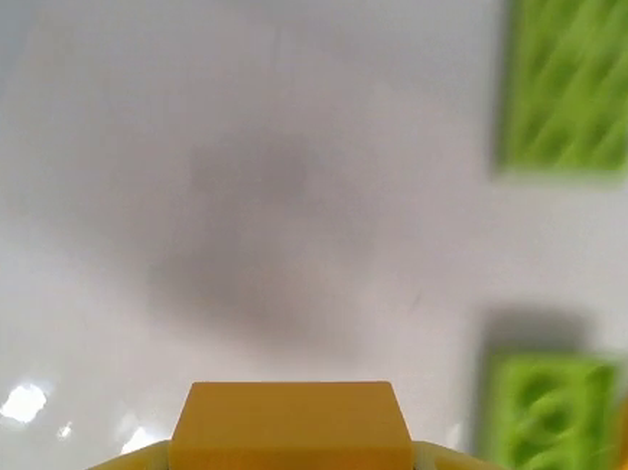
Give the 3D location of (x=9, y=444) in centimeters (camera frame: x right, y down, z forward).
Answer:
(-8.0, 5.5, 14.1)

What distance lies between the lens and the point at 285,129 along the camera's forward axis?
142mm

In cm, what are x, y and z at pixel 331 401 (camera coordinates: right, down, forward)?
(0.3, 2.5, 8.3)

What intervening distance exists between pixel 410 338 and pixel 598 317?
52mm

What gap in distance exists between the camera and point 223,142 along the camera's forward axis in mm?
140

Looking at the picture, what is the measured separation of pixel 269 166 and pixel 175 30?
0.129 feet

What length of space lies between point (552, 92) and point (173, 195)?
95 millimetres

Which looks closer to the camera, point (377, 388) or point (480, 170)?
point (377, 388)

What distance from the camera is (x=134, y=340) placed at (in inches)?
5.61

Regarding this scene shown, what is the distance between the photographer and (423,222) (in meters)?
0.148

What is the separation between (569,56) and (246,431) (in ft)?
0.388

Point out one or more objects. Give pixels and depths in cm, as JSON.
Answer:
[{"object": "small orange-yellow studded plastic brick", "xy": [289, 443], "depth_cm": 7.1}]

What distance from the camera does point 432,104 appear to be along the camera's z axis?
146 mm

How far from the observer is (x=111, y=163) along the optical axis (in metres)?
0.138

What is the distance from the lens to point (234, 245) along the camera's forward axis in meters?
0.143

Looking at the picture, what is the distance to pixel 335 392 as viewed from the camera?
8.6cm
